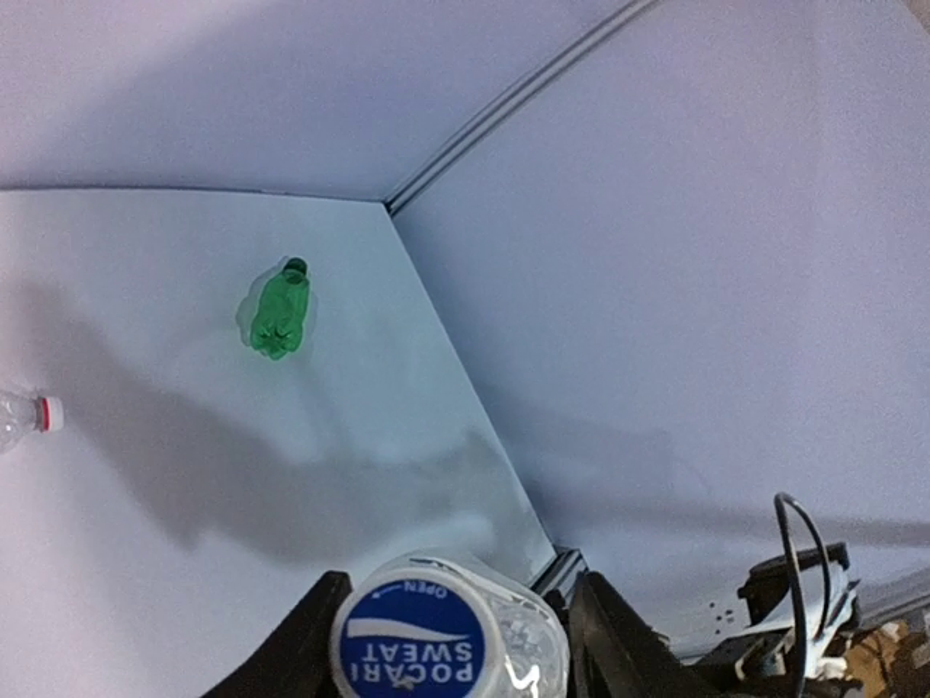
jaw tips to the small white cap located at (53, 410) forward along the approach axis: 0.207 m
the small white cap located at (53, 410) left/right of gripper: left
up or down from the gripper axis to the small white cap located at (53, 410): down
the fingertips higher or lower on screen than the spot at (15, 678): higher
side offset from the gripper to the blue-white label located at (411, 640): left: 0.009 m
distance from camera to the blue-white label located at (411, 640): 0.072 m
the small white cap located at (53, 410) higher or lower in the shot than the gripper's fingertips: higher
